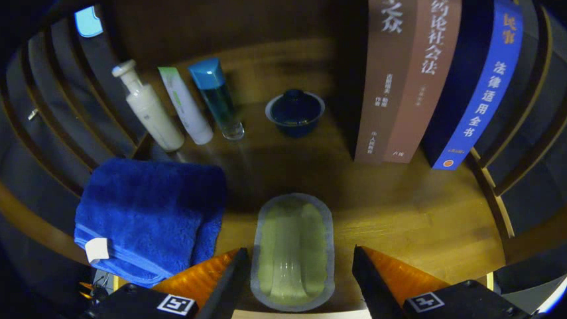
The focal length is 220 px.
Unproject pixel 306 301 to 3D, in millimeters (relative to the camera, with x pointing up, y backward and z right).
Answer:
(-145, -153, 17)

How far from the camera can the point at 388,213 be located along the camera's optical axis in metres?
0.20

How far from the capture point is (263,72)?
0.32 m

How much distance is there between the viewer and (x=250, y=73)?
1.046 feet

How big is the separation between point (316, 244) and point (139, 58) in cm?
42.1

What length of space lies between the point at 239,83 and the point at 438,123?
0.991ft

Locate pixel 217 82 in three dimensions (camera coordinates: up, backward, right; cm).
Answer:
(10.3, -23.2, -7.8)

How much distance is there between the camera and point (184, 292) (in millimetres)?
78

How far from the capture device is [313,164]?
0.866 ft

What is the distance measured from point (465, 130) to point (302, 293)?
24.6cm

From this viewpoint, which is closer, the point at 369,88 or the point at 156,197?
the point at 369,88

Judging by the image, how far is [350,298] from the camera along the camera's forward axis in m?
0.15

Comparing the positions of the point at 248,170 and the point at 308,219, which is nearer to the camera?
the point at 308,219

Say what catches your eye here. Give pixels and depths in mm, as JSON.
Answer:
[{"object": "dark blue lidded bowl", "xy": [294, 113], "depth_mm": 265}, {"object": "blue-capped bottle", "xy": [217, 97], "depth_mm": 249}, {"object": "pale green sealed pouch", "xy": [292, 252], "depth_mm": 188}, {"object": "wooden countertop", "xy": [402, 211], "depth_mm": 201}, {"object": "white pump bottle", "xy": [148, 110], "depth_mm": 255}, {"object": "white-green tube", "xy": [186, 106], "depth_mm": 263}]

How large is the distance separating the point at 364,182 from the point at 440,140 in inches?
4.30

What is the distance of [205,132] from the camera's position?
31.3 cm

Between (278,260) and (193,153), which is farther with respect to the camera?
(193,153)

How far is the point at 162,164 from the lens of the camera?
0.22m
